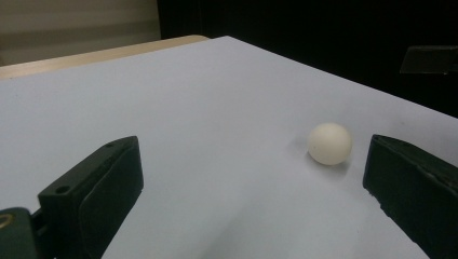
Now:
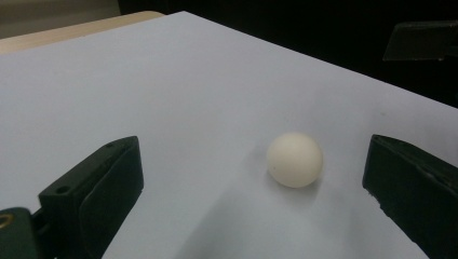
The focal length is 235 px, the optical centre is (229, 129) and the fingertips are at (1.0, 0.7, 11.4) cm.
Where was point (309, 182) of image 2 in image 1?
[341, 161]
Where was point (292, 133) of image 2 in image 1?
[328, 123]
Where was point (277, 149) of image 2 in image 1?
[317, 133]
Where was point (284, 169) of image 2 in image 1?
[322, 148]
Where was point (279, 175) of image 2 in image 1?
[317, 154]
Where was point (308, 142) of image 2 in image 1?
[342, 130]
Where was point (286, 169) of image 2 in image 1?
[324, 148]
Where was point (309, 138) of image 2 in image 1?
[343, 127]
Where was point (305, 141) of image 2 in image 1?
[339, 129]
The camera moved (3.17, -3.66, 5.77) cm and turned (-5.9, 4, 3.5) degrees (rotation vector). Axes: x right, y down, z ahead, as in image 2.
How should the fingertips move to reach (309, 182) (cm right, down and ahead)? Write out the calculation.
Same point in image 1: (341, 161)
Lens distortion: small
Without the rotation = (341, 161) rotated by (5.9, -4, -3.5) degrees = (322, 130)
Parallax in y = 130 - 182 = -52 px
Pixels from centre = 130 - 129 = 1 px
Depth = (focal length * move down - pixels from centre * move ahead) / parallax = (235 * (-3.66) - 1 * 5.77) / (-52) = (-860.1 - 5.77) / (-52) = -865.87 / (-52) = 16.7 cm
Right of the camera = (x - centre x) * depth / focal length = (309 - 229) * 16.7 / 235 = 5.7 cm
Down from the camera = (y - centre y) * depth / focal length = (182 - 129) * 16.7 / 235 = 3.8 cm
Offset = (right, down, depth) - fingertips = (5.7, 3.8, 16.7) - (1.0, 0.7, 11.4) = (4.7, 3.1, 5.3) cm
Would closing now pinch that exact spot? no
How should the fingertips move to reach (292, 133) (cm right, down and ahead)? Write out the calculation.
Same point in image 1: (328, 123)
Lens distortion: small
Without the rotation = (328, 123) rotated by (5.9, -4, -3.5) degrees = (309, 94)
Parallax in y = 94 - 133 = -39 px
Pixels from centre = 94 - 129 = -35 px
Depth = (focal length * move down - pixels from centre * move ahead) / parallax = (235 * (-3.66) - (-35) * 5.77) / (-39) = (-860.1 - (-201.95)) / (-39) = -658.15 / (-39) = 16.9 cm
Right of the camera = (x - centre x) * depth / focal length = (292 - 229) * 16.9 / 235 = 4.5 cm
Down from the camera = (y - centre y) * depth / focal length = (133 - 129) * 16.9 / 235 = 0.3 cm
Offset = (right, down, depth) - fingertips = (4.5, 0.3, 16.9) - (1.0, 0.7, 11.4) = (3.5, -0.4, 5.5) cm
Would closing now pinch that exact spot? no
